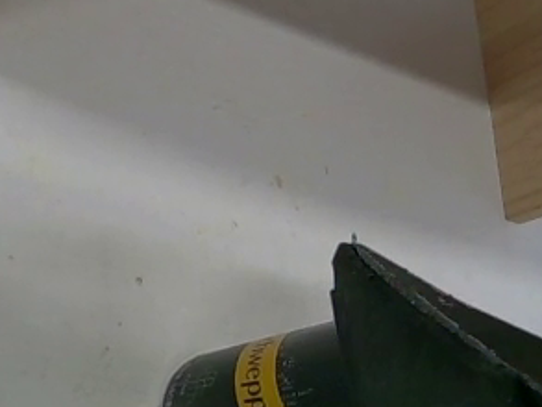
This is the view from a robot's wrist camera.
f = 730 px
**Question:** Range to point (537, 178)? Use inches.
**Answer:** approx. 19.4 in

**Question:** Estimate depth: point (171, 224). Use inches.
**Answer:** approx. 13.9 in

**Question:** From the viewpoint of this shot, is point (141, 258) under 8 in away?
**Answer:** no

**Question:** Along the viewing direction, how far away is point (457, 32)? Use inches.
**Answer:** approx. 21.3 in

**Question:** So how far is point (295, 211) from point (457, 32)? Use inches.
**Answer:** approx. 8.9 in

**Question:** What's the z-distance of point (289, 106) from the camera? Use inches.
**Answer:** approx. 16.6 in

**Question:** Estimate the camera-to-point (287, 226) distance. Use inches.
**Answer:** approx. 15.5 in

